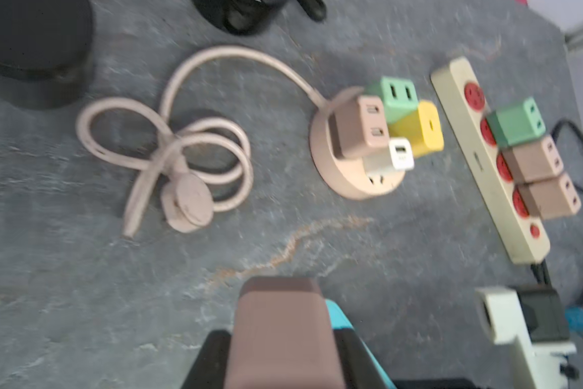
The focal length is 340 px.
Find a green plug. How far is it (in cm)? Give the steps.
Position in the image: (517, 125)
Edges: (509, 106), (524, 142)
Span in the image = √((524 - 509)² + (142 - 106)²) = 39 px
Physical span ≈ 4.2 cm
Distance = focal length · physical span / span in the image = 340 · 4.2 / 39 = 36.6 cm
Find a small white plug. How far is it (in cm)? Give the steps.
Position in the image: (393, 158)
Edges: (363, 162), (412, 151)
Span in the image = √((412 - 363)² + (162 - 151)²) = 50 px
Physical span ≈ 4.2 cm
Distance = focal length · physical span / span in the image = 340 · 4.2 / 50 = 28.6 cm
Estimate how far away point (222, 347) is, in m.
0.084
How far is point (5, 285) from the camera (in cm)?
20.3
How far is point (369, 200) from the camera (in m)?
0.345
